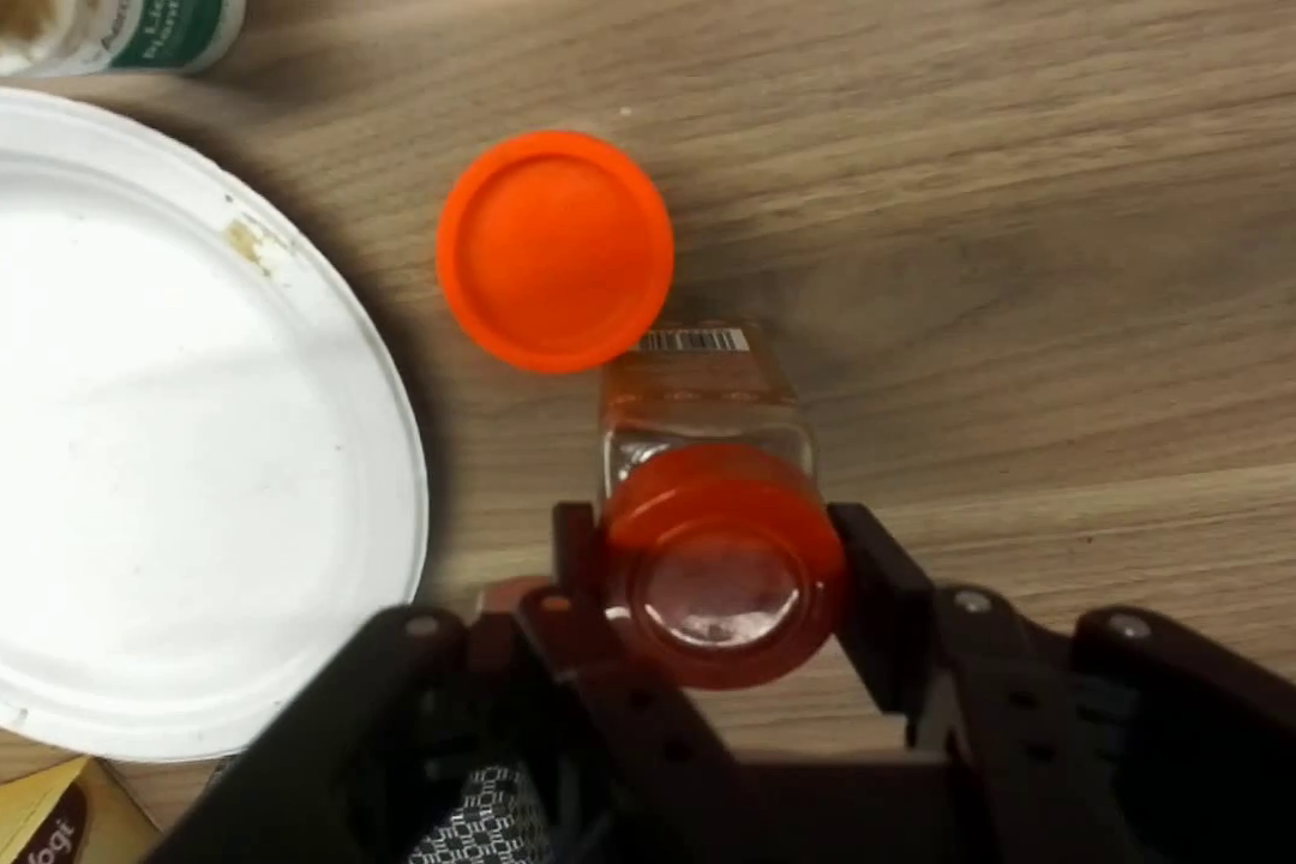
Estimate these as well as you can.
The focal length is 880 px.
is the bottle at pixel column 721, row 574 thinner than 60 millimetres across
yes

